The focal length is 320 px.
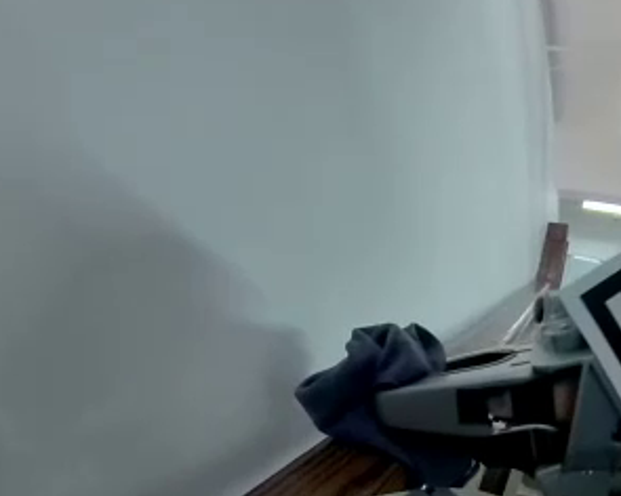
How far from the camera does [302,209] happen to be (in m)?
0.234

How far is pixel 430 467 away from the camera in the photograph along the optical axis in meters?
0.159

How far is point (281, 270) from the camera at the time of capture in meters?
0.225

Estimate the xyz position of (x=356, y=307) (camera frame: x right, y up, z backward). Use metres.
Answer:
(0.040, -0.054, -0.289)

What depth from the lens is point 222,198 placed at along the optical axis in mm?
191

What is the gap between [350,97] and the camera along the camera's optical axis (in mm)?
258

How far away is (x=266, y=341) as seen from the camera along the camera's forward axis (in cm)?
21.8

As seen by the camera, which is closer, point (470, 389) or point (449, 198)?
point (470, 389)

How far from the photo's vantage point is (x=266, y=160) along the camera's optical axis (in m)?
0.211

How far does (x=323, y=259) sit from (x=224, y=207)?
0.090 metres

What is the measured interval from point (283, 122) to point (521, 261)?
1068 millimetres

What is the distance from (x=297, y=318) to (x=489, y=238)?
52.5 centimetres

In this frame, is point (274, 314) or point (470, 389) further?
point (274, 314)

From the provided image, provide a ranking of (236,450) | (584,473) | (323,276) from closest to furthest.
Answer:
(584,473)
(236,450)
(323,276)

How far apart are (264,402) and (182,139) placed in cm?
17.0

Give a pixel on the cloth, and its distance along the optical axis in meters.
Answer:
[379, 383], 0.183 meters

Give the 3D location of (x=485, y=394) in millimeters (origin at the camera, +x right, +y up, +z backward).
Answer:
(92, -78, -141)

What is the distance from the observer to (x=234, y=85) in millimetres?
188
